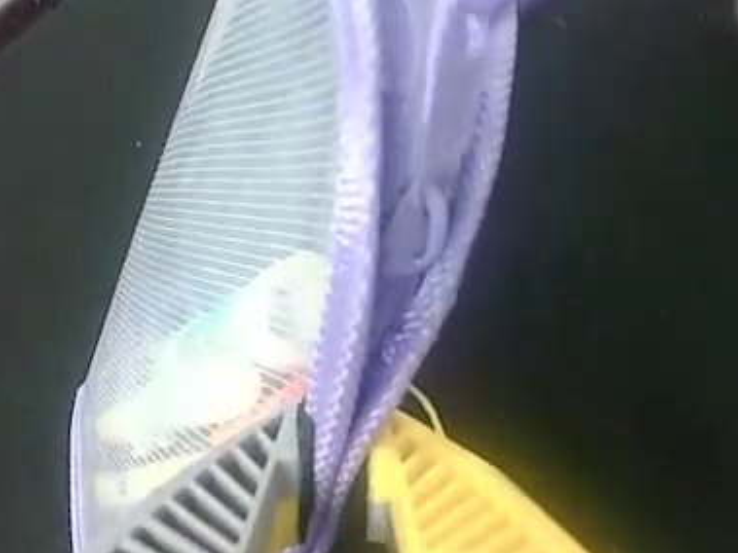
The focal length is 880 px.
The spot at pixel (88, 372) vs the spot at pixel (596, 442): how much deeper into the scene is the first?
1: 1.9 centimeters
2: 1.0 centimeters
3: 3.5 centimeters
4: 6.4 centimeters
4
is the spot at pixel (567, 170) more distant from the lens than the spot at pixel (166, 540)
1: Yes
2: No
1
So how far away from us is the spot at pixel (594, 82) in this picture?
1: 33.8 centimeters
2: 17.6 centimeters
1
